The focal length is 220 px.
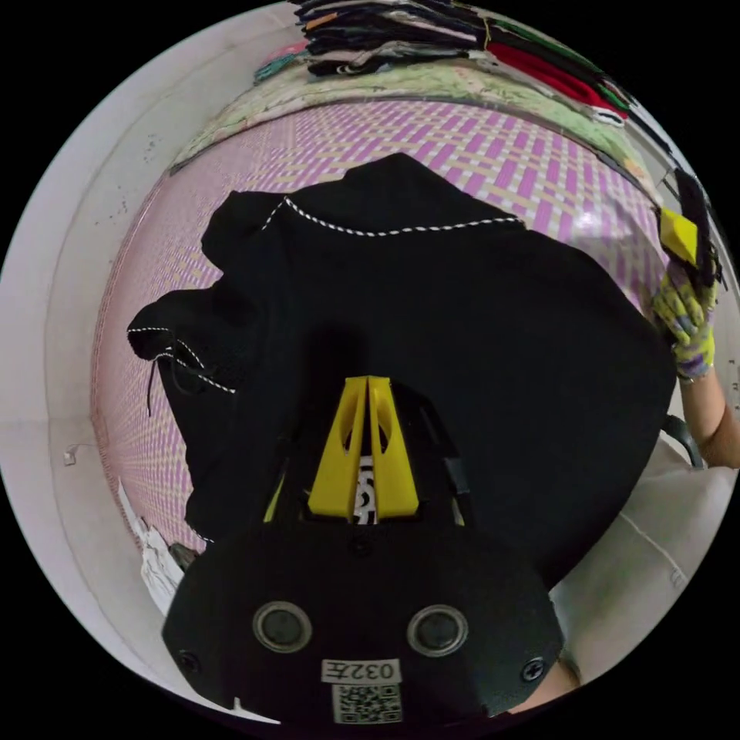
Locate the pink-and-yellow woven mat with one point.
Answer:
(492, 162)

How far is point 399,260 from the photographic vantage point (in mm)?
168

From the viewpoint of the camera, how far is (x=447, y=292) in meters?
0.157

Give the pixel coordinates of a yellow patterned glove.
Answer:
(685,320)

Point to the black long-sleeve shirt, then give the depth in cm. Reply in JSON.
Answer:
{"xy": [432, 308], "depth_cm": 16.0}

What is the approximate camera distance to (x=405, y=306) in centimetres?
16.5

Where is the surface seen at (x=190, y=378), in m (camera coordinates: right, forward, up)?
(-0.222, 0.209, -0.001)

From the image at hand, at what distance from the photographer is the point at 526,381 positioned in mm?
137

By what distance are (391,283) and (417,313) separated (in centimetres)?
3.5

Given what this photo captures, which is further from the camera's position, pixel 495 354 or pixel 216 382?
pixel 216 382

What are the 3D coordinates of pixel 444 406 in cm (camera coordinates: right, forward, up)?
(5.2, 15.2, -2.1)

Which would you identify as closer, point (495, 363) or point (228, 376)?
point (495, 363)

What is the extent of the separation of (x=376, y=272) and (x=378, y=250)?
0.92 inches

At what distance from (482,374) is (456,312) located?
50mm

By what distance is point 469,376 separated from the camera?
149mm

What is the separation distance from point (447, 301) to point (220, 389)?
245mm

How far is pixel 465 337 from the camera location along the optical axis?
0.152m

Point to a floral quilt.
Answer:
(432,85)

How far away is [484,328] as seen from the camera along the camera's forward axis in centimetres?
14.8

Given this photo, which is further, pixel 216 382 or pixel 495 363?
pixel 216 382

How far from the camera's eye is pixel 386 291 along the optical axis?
170 mm
